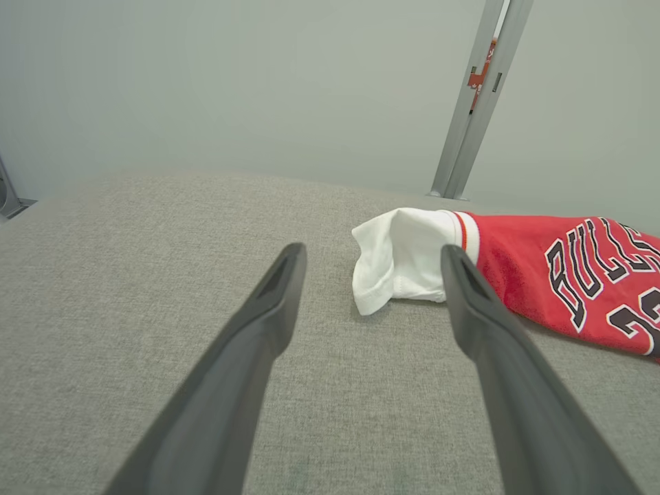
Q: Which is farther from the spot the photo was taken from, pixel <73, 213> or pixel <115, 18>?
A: pixel <115, 18>
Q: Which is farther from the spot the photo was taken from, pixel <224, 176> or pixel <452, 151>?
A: pixel <452, 151>
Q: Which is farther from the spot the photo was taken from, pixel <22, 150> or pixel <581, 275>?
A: pixel <22, 150>
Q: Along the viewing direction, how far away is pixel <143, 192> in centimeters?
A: 36.9 cm
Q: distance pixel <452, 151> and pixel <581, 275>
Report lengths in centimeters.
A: 48.5 cm
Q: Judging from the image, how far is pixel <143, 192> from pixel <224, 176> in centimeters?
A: 9.2 cm
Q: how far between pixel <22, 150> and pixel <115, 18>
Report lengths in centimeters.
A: 39.1 cm
